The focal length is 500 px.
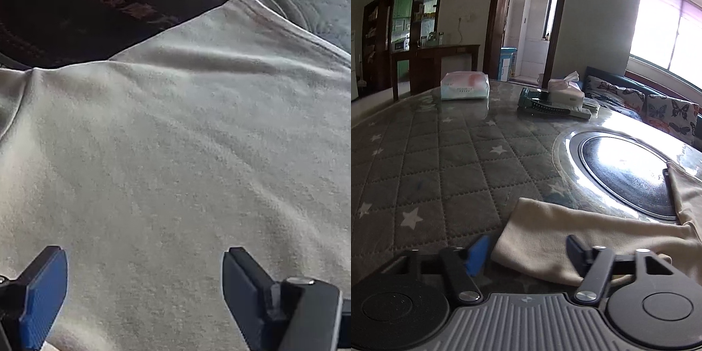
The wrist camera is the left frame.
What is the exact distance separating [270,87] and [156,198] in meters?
0.119

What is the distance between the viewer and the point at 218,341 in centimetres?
16.7

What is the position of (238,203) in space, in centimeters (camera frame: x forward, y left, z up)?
(21.7, -2.7, -1.2)

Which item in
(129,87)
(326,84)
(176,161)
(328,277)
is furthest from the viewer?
(326,84)

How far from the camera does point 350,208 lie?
22.6cm

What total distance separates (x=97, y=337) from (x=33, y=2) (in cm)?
26.8

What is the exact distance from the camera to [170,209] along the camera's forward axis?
208 millimetres

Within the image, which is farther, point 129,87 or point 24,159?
point 129,87

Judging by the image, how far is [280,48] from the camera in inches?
13.00

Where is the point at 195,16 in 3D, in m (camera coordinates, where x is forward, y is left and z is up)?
(0.362, -0.016, 0.119)

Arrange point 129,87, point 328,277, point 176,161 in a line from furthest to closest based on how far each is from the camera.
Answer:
point 129,87 → point 176,161 → point 328,277

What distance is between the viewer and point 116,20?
33.9cm

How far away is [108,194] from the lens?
0.208 m

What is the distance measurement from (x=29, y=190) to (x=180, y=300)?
0.075 metres

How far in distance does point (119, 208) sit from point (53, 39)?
158 mm

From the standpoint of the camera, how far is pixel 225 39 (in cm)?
32.6

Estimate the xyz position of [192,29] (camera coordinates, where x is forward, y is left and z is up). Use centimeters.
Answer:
(32.4, -1.2, 9.7)

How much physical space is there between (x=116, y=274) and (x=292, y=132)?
0.130 meters

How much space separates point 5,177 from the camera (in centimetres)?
19.1

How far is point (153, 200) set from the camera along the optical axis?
0.689ft

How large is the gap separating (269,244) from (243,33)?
7.29 inches

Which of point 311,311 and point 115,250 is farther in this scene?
point 115,250
